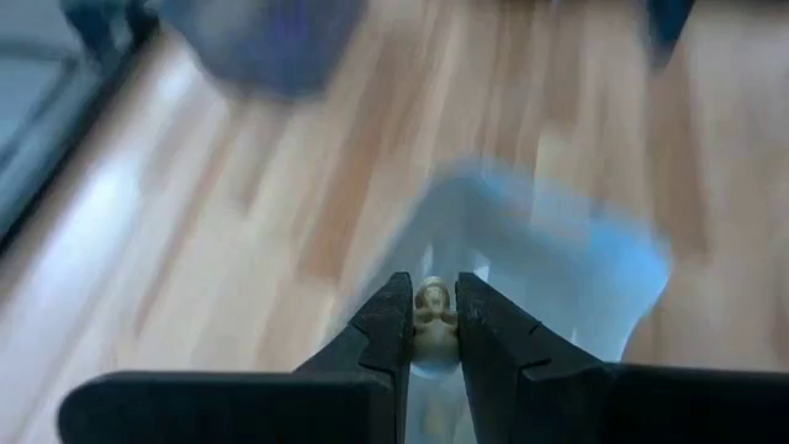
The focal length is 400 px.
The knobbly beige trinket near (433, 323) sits 1.4 cm from the gripper's fingertips.
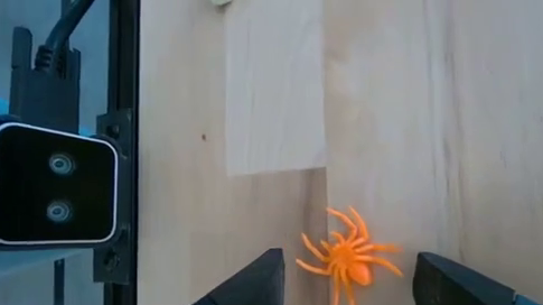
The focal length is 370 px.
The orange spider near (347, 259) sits 1.1 cm from the gripper's fingertips.
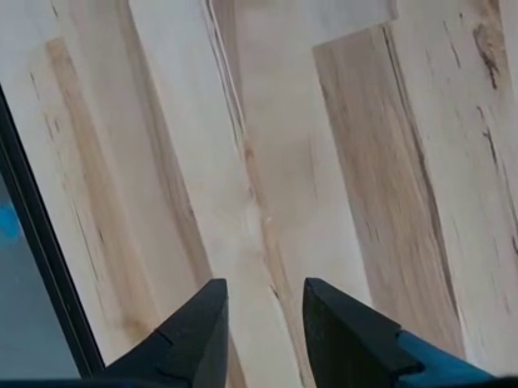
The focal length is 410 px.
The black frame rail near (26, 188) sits 21.3 cm from the gripper's fingertips.
